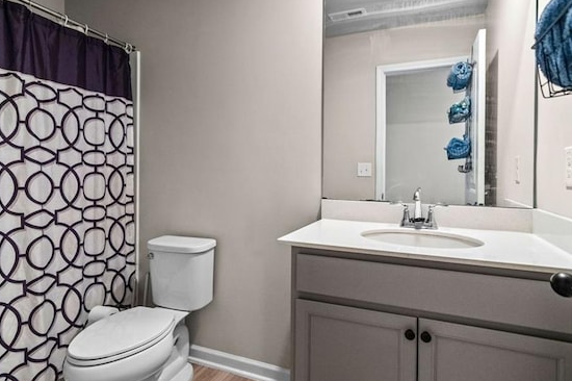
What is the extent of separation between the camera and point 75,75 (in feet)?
6.02

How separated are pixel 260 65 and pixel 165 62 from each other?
0.65 m

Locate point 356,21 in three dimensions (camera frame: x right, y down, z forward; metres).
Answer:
(0.34, -0.81, 1.71)

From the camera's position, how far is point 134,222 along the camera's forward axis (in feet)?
7.28

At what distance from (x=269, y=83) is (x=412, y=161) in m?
0.83

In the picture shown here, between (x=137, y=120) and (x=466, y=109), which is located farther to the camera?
(x=137, y=120)

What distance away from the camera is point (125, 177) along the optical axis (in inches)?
83.9

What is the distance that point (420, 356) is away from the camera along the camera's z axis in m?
1.09

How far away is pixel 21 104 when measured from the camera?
5.12 feet

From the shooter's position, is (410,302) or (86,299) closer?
(410,302)

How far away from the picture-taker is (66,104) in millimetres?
1772

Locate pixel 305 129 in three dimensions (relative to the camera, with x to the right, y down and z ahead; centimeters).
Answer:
(10, -31, 179)

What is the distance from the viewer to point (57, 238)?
1.72m

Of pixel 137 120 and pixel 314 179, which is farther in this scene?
pixel 137 120

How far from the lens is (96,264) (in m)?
1.94

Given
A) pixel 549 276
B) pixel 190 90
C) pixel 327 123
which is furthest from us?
pixel 190 90

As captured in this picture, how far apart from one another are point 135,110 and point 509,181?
2.07m

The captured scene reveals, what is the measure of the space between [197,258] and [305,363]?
863 millimetres

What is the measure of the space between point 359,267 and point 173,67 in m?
1.65

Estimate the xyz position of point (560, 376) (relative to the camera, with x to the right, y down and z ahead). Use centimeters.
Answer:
(74, 50, 93)

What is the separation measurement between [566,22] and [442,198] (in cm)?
103

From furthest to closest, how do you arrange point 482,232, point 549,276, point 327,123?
point 327,123 → point 482,232 → point 549,276

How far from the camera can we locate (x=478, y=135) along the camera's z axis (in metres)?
1.53
